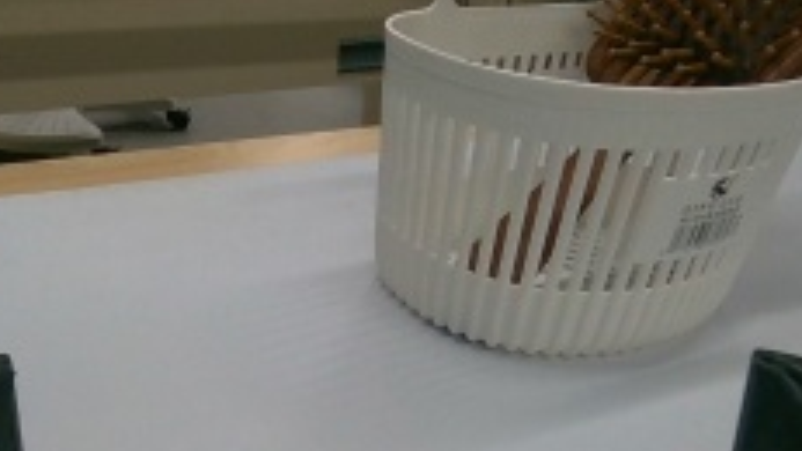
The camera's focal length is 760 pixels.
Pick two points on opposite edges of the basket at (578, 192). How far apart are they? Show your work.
Actual size ≈ 13.7 cm
Edge pixels: (384, 119), (757, 228)
Size in the image = √((757 - 384)² + (228 - 119)²) = 389 px
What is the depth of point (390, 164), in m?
0.277
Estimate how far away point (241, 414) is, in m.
0.247
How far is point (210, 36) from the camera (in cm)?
140.6
